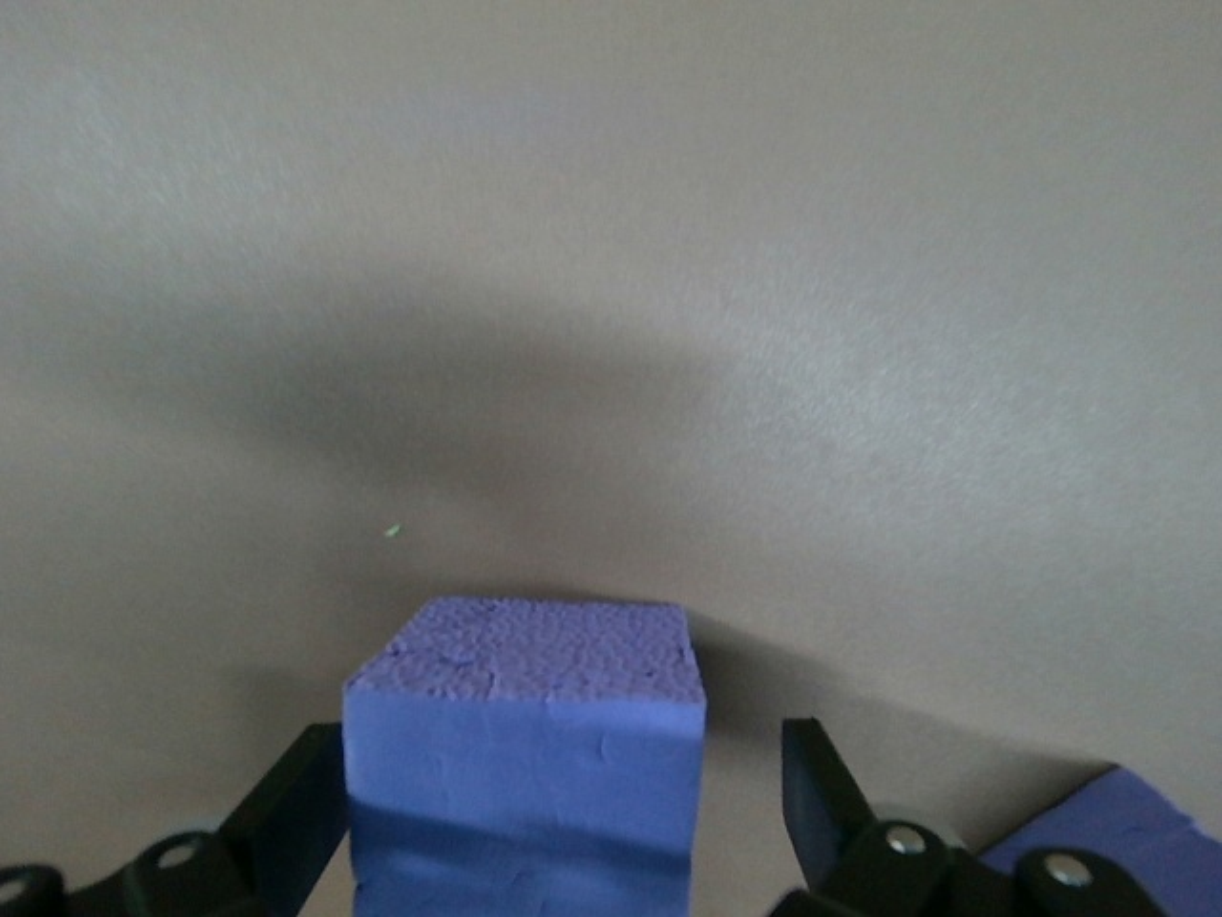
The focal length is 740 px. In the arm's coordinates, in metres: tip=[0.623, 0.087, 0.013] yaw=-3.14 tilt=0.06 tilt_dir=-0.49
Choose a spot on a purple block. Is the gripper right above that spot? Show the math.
Purple block: at (526, 755)
Where the gripper would land: (566, 730)
Gap right in the picture ≈ -0.001 m
Gap up in the picture ≈ 0.016 m (as if seen from straight overhead; perspective puts the point's pixel below the landing spot)
Picture right, in the arm's axes = (cos(yaw), sin(yaw)) = (cos(-3.14), sin(-3.14)) = (-1.000, -0.002)
Picture up, in the arm's axes = (-sin(yaw), cos(yaw)) = (0.002, -1.000)
Move = gap right × picture right + gap up × picture up = -0.001 × (-1.000, -0.002) + 0.016 × (0.002, -1.000) = (0.001, -0.016) m
Target = tip + move = (0.623, 0.087) + (0.001, -0.016) = (0.624, 0.071) m
Length of the move = √(0.001² + (-0.016)²) = 0.016 m
Lined up (within 0.02 m)? 0.016 < 0.02, so yes
